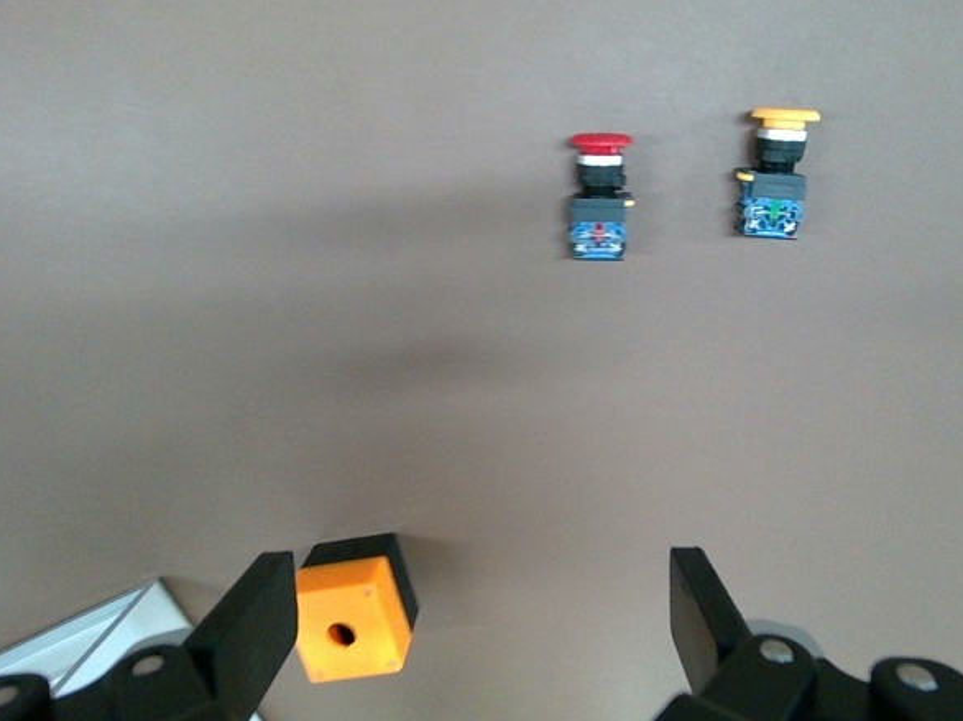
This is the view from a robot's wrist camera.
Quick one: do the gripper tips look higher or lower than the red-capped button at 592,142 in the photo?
lower
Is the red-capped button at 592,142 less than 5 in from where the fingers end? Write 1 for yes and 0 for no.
0
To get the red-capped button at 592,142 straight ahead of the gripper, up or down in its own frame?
up
